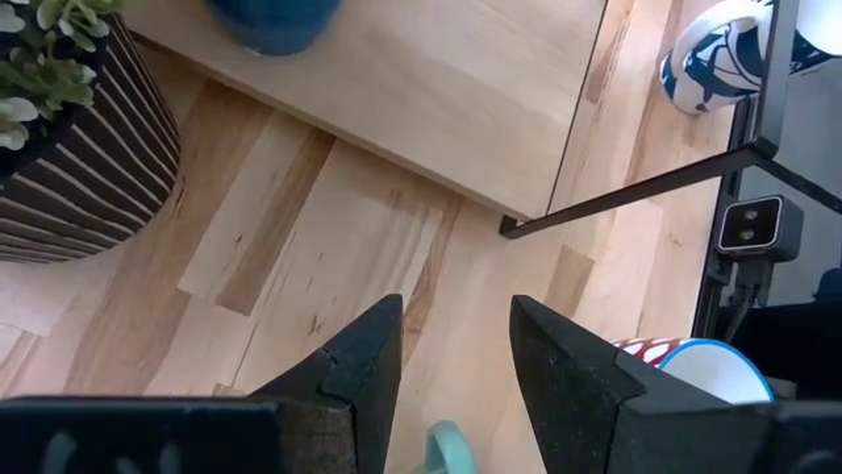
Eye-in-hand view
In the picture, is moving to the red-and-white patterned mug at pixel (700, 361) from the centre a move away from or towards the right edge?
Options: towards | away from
towards
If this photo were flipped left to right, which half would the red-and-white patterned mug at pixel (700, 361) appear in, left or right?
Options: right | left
left
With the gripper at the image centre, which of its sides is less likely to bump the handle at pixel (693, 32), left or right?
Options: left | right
left
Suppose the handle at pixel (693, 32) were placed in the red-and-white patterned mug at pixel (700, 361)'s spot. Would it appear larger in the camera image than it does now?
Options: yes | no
yes
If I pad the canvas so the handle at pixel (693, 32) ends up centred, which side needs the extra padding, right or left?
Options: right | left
right
